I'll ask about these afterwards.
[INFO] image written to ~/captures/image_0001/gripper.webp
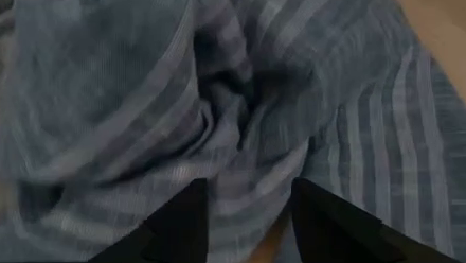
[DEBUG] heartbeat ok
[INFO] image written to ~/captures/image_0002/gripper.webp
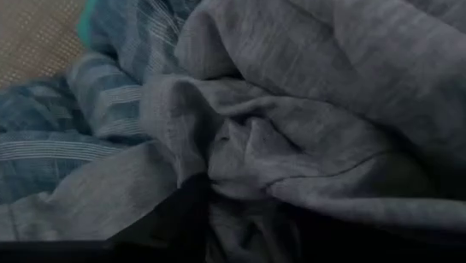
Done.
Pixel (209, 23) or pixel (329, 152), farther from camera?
pixel (209, 23)

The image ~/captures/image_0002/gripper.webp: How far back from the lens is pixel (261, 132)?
around 8.9 cm

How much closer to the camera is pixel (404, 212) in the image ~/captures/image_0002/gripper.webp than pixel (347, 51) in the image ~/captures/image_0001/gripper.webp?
12.9 cm

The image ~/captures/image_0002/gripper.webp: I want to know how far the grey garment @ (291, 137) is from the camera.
around 8.7 cm

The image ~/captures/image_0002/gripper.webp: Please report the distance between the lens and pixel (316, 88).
around 8.4 cm

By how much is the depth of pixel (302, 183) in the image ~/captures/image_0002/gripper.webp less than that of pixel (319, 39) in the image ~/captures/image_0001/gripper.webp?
10.9 cm

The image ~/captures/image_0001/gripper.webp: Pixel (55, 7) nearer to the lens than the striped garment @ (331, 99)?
yes

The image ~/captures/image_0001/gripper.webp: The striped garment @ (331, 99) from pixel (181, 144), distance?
around 9.0 cm

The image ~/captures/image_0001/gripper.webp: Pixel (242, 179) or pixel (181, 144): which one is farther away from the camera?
pixel (242, 179)

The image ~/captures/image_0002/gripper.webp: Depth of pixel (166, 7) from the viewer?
around 13.6 cm

